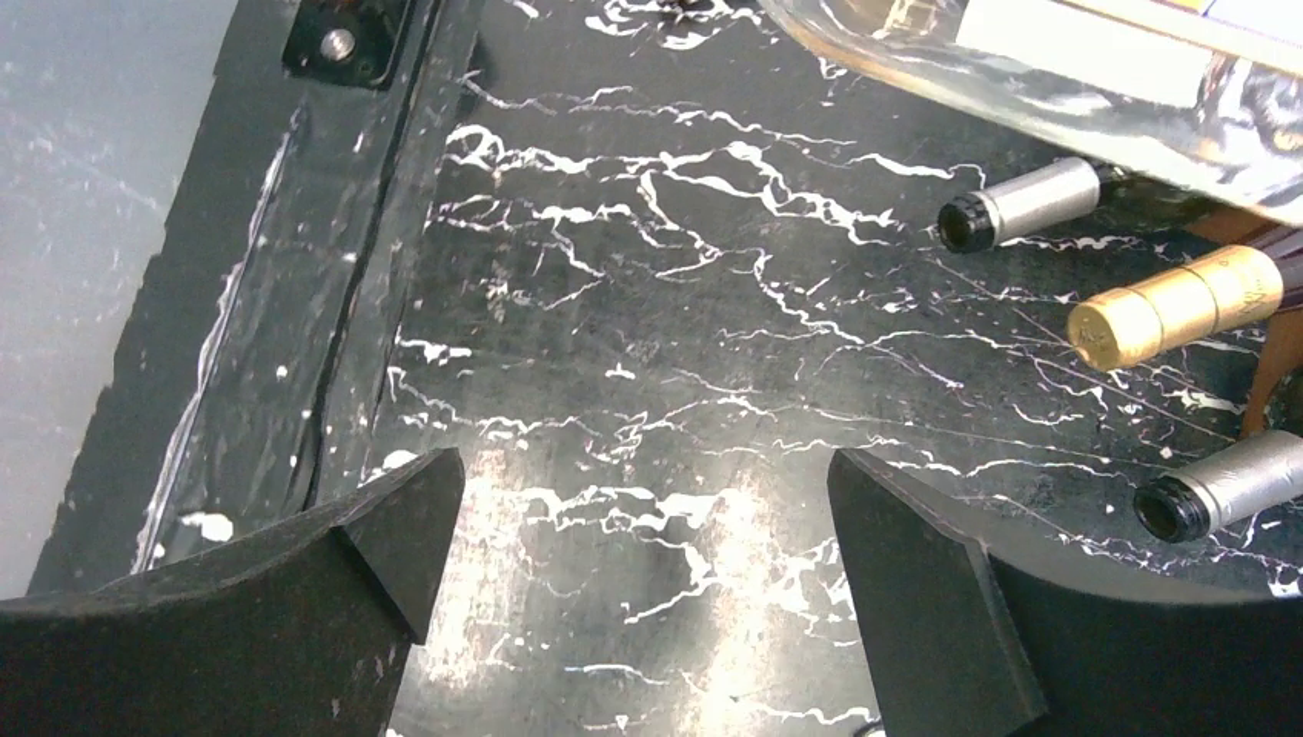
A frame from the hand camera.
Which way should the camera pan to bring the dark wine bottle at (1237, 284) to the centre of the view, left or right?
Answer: right
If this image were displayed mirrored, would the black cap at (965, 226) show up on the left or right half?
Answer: left
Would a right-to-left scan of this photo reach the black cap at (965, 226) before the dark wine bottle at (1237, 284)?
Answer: no
